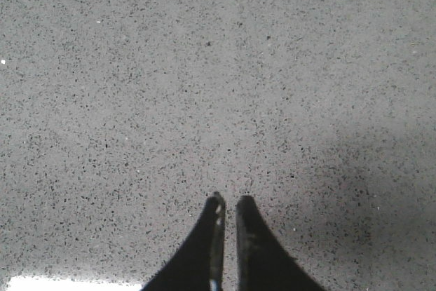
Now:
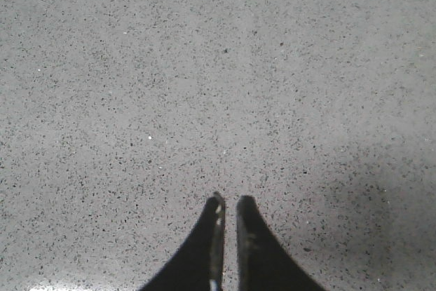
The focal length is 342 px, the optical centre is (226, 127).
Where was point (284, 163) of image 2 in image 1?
[270, 166]
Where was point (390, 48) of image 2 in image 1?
[382, 44]
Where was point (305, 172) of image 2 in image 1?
[292, 176]
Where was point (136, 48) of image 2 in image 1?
[111, 39]
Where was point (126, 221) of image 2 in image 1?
[101, 229]
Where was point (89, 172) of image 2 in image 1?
[60, 175]
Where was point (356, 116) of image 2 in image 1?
[346, 116]
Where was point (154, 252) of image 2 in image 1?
[132, 262]
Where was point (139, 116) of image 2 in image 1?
[115, 114]
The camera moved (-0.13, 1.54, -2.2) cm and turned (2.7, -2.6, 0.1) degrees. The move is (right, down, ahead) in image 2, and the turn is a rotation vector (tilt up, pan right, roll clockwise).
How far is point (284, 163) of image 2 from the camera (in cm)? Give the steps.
In image 1: (270, 166)
Lens distortion: small
With the camera's turn undone = (270, 166) rotated by (-2.7, 2.6, -0.1) degrees = (286, 183)
Disparity in y = 183 − 163 = 20 px
Pixels from centre = 183 − 127 = 56 px
Depth = (focal length × move down − pixels from centre × move ahead) / disparity = (342 × 1.54 − 56 × (-2.2)) / 20 = (526.68 − (-123.2)) / 20 = 649.88 / 20 = 32.5 cm
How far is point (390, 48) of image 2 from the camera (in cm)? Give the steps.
In image 1: (382, 44)
Lens distortion: small
With the camera's turn undone = (382, 44) rotated by (-2.7, 2.6, -0.1) degrees = (399, 59)
Disparity in y = 59 − 48 = 11 px
Pixels from centre = 59 − 127 = -68 px
Depth = (focal length × move down − pixels from centre × move ahead) / disparity = (342 × 1.54 − (-68) × (-2.2)) / 11 = (526.68 − 149.6) / 11 = 377.08 / 11 = 34.3 cm
